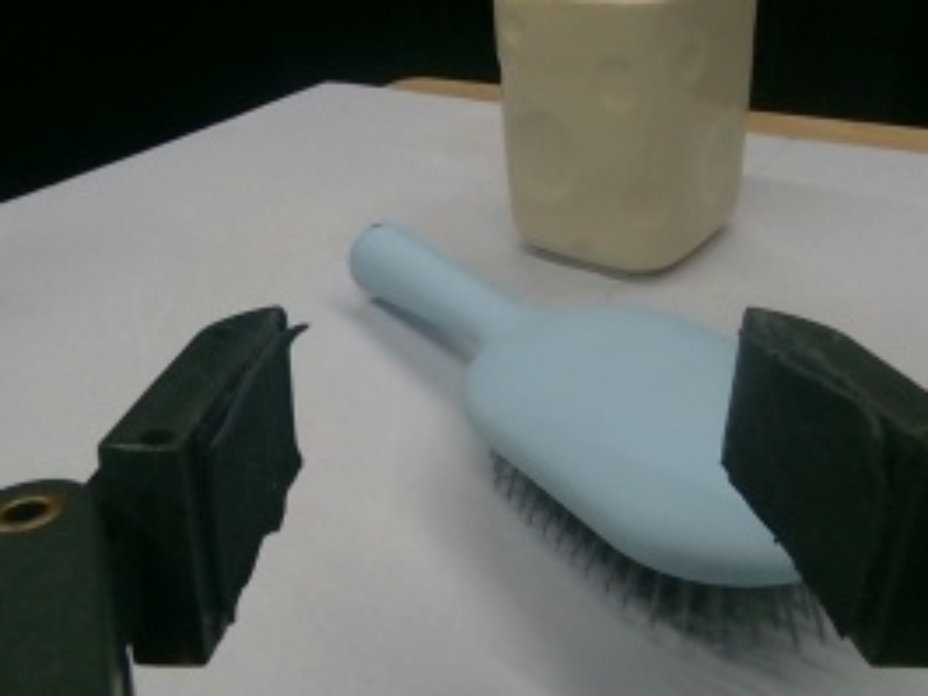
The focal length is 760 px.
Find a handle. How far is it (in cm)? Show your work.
Location: (404, 271)
Opposite edges: (417, 317), (450, 264)
Span in pixels = sqrt((450 - 417)^2 + (317 - 264)^2) = 62 px
Actual span ≈ 2.3 cm
Depth = focal length * actual span / span in pixels = 760 * 2.3 / 62 = 28.2 cm
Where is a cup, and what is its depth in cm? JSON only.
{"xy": [625, 29], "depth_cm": 25.3}
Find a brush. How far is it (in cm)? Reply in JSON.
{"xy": [597, 382], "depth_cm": 18.5}
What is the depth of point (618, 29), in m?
0.254
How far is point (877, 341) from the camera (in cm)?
25.5
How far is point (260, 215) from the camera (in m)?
0.414
